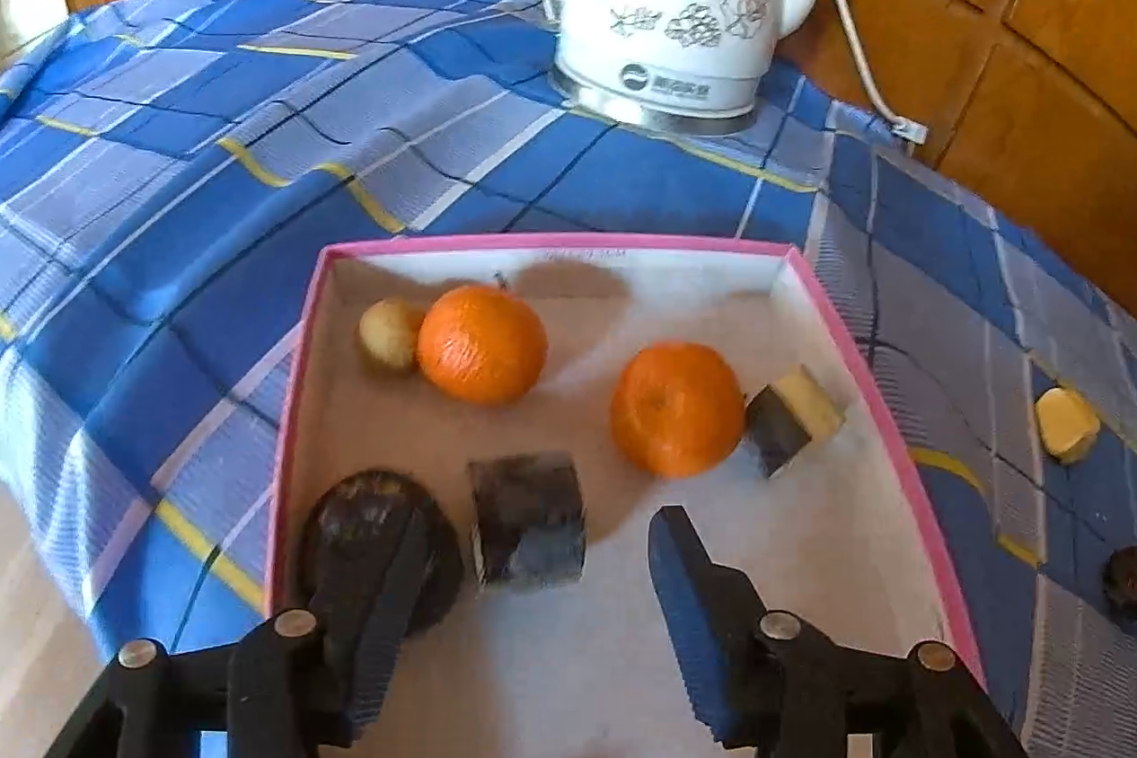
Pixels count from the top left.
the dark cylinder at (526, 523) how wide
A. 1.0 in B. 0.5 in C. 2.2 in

A.

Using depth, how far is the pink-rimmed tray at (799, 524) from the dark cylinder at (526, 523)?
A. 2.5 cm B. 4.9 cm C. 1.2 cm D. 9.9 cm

D.

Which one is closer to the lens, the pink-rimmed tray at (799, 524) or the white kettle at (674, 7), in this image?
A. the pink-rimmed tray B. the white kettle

A.

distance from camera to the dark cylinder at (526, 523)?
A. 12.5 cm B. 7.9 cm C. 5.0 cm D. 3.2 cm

A.

